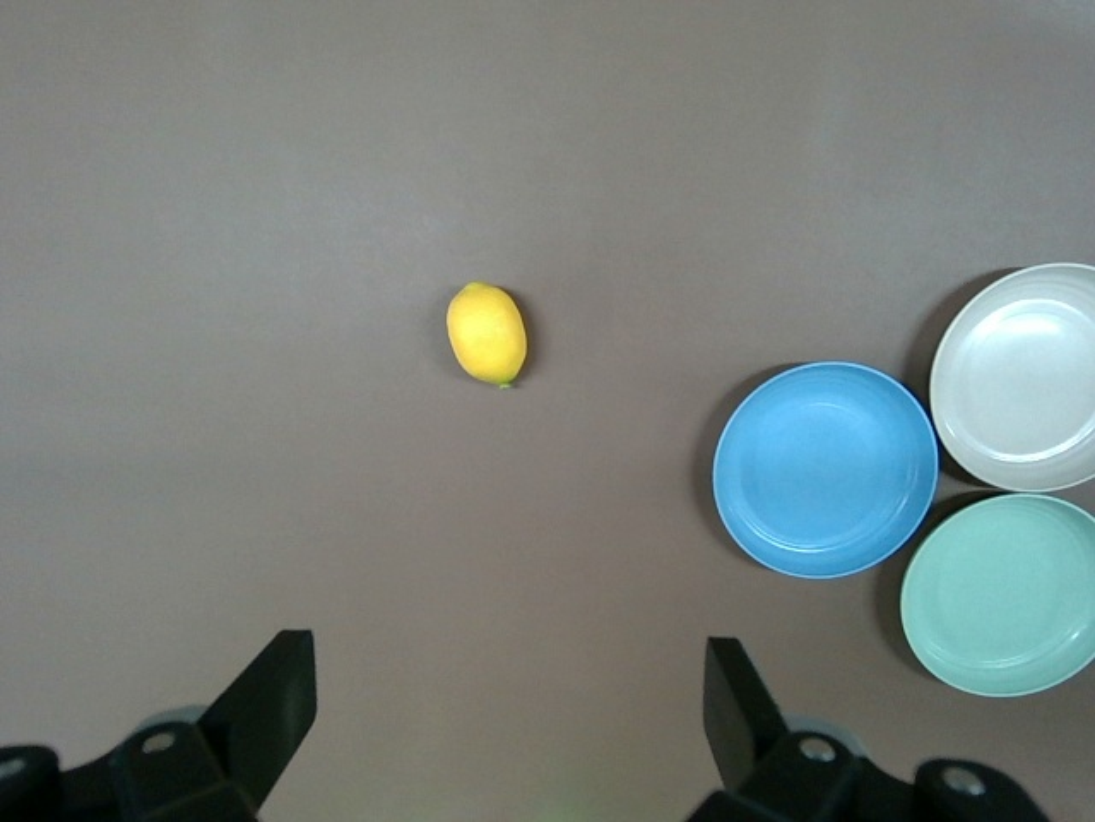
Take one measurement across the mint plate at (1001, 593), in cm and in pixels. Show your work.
Actual size: about 19.2 cm
Edge pixels: (996, 495), (996, 696)
Size in pixels = 696 - 495 = 201 px
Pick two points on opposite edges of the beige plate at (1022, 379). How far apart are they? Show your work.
Actual size: about 19.0 cm
Edge pixels: (1012, 273), (1012, 488)
Size in pixels = 488 - 273 = 215 px
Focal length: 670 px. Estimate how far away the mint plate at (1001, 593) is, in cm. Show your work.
Depth = focal length * actual size / size in pixels = 670 * 19.2 / 201 = 64.0 cm
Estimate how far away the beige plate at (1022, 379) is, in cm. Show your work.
Depth = focal length * actual size / size in pixels = 670 * 19.0 / 215 = 59.2 cm
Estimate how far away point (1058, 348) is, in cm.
57.3
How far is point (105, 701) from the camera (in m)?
0.672
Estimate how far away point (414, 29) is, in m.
0.560
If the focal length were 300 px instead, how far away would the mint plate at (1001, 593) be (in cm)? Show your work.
Depth = focal length * actual size / size in pixels = 300 * 19.2 / 201 = 28.7 cm
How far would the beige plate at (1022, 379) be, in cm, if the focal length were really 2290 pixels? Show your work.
Depth = focal length * actual size / size in pixels = 2290 * 19.0 / 215 = 202.4 cm
